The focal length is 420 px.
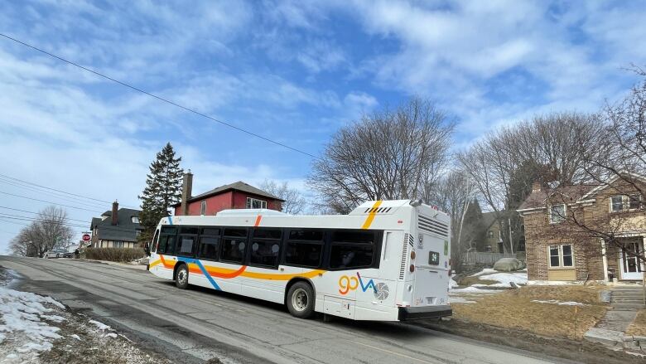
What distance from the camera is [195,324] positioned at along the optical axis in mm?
8516

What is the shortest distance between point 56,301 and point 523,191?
141 ft

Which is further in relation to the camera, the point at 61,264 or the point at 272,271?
the point at 61,264

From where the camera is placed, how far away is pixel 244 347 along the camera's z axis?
701 cm

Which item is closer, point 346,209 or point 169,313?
point 169,313

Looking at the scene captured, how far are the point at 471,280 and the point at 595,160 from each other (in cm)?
2058

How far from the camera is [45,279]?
1609 cm

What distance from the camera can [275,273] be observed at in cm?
1138

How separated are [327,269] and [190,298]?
4.73 meters

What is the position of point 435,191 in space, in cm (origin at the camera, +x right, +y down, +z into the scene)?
(868, 77, 3241)

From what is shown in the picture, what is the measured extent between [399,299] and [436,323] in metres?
3.14

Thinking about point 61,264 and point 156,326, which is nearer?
point 156,326

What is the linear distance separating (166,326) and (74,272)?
568 inches

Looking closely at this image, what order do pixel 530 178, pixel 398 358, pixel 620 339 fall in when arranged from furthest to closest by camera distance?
pixel 530 178 > pixel 620 339 > pixel 398 358

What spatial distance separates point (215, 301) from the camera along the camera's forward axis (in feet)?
39.8

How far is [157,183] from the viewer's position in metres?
49.2

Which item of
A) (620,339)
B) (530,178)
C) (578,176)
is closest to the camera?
(620,339)

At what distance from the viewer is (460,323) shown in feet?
36.9

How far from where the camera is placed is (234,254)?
12.8 metres

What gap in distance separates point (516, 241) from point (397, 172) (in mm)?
30518

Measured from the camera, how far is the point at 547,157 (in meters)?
38.4

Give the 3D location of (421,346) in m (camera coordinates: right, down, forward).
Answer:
(1.93, 3.23, 8.25)

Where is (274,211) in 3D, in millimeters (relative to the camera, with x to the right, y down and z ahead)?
(-1472, 906, 12734)
